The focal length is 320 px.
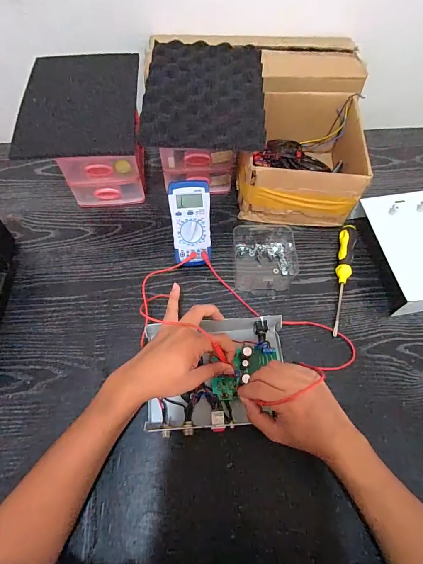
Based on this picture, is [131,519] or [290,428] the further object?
[131,519]

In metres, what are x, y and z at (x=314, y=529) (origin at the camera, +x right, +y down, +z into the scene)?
(0.132, 0.316, 0.408)

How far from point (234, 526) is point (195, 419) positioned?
0.470 feet

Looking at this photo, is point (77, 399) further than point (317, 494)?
Yes

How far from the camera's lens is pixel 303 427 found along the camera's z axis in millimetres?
354

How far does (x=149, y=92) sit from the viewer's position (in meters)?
0.517

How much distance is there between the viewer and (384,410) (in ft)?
1.575

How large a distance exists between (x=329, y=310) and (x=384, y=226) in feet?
0.564

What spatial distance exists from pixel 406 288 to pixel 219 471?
393 millimetres

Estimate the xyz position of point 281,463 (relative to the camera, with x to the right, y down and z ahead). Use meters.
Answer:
(0.099, 0.256, 0.451)

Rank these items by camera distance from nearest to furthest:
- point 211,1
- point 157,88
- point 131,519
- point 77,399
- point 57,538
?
point 57,538 → point 131,519 → point 77,399 → point 157,88 → point 211,1

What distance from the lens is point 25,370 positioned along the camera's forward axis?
485mm

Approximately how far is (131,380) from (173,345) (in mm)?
64

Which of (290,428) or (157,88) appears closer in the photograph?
(290,428)

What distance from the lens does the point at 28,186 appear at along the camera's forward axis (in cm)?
64.8

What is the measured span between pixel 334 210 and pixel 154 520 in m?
0.545

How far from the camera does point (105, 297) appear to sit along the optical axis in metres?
0.547

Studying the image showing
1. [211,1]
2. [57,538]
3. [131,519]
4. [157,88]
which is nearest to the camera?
[57,538]

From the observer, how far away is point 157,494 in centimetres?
42.7

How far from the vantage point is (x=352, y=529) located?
398 mm

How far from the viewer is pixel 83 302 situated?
0.539m

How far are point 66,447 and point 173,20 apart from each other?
145.1 cm

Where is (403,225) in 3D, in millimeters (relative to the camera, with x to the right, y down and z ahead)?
(329, -97, 547)
